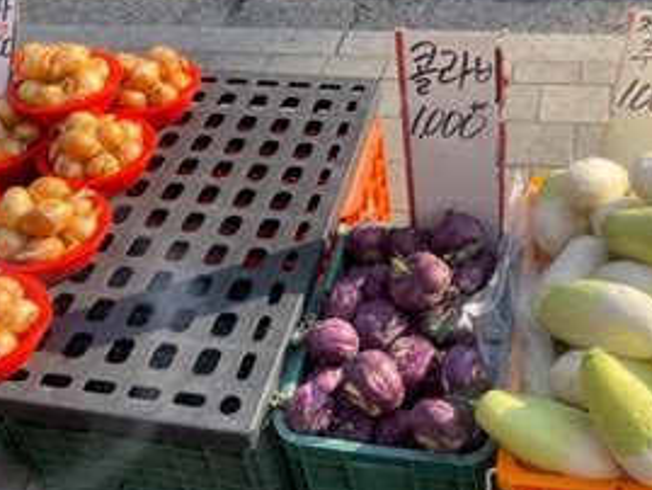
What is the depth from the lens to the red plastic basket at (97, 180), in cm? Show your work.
Opposite edges: (38, 155), (155, 154)
True size across the view ≈ 37.6 cm
Size in pixels = √((155 - 38)² + (155 - 154)²) = 117 px
Focal length ≈ 850 px
Distance = focal length · true size / size in pixels = 850 · 37.6 / 117 = 273.2 cm
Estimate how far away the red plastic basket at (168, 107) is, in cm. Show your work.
Opposite edges: (119, 111), (192, 61)
True size across the view ≈ 31.7 cm
Size in pixels = √((192 - 119)² + (111 - 61)²) = 88 px
Distance = focal length · true size / size in pixels = 850 · 31.7 / 88 = 306.2 cm
